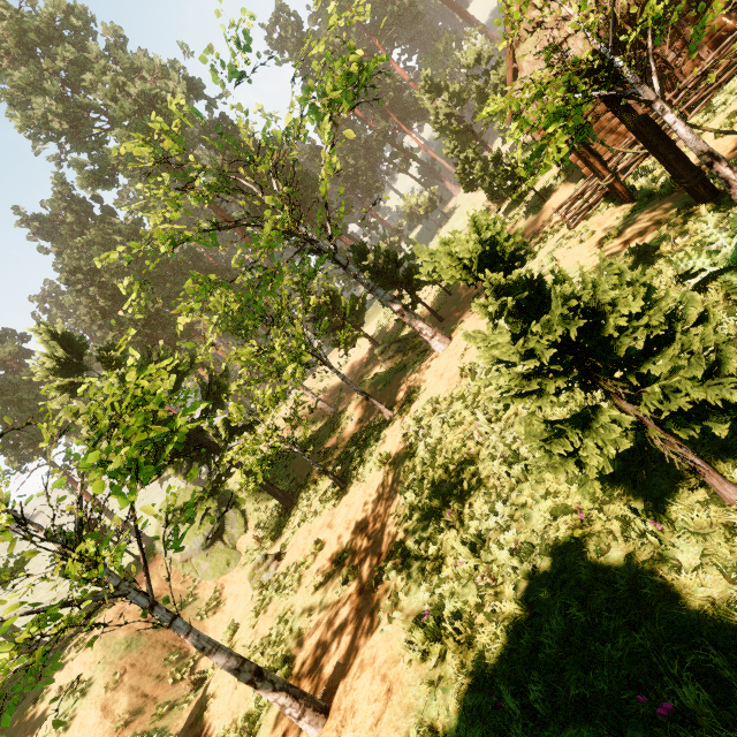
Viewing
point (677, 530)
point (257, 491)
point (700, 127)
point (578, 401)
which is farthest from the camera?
point (257, 491)

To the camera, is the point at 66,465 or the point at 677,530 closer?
the point at 677,530

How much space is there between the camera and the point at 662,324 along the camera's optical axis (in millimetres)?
2666

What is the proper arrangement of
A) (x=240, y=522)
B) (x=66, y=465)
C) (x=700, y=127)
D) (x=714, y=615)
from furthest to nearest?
(x=66, y=465) > (x=240, y=522) > (x=700, y=127) > (x=714, y=615)

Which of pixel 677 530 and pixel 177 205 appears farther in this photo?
pixel 177 205

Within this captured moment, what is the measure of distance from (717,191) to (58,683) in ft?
82.3

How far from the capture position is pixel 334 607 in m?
8.75

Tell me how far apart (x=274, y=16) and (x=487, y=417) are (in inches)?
2713

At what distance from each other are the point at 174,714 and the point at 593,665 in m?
14.7

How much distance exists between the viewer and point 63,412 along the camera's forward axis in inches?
598

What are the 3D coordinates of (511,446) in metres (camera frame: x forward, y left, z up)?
(6.93, -2.69, -1.46)

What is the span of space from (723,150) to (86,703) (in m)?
24.9

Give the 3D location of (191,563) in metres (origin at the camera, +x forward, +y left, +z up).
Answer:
(19.08, 9.15, -10.11)

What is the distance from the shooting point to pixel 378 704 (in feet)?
16.5

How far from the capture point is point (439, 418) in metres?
10.8

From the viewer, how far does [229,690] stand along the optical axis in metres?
9.14

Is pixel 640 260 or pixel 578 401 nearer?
pixel 578 401

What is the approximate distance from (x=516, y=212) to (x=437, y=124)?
729 inches

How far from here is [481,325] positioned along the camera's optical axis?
44.0 feet

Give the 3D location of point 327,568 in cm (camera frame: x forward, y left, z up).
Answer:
(1066, 118, -578)

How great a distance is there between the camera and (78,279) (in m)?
35.8

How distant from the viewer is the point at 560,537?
4.59 meters

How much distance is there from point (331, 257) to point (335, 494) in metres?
9.03
